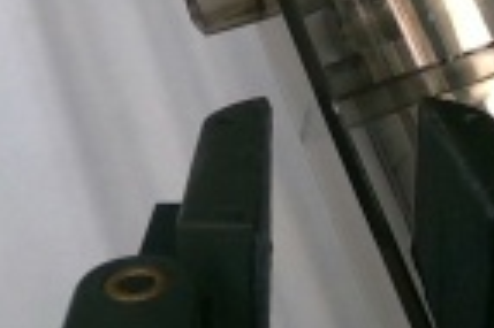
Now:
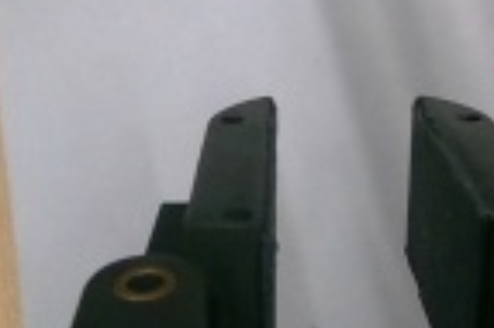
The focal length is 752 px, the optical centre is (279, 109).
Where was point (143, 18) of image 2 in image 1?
out of view
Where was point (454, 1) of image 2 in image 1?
out of view
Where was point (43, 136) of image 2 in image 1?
out of view
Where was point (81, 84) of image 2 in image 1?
out of view
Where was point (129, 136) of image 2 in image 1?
out of view
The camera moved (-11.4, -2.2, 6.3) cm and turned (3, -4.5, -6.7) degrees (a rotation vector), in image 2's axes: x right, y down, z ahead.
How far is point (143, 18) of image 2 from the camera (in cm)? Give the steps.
In image 1: out of view, so can't triangulate
Depth by eye ≈ 16.1 cm
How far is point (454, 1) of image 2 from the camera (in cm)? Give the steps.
In image 1: out of view, so can't triangulate
Depth by eye ≈ 16.2 cm
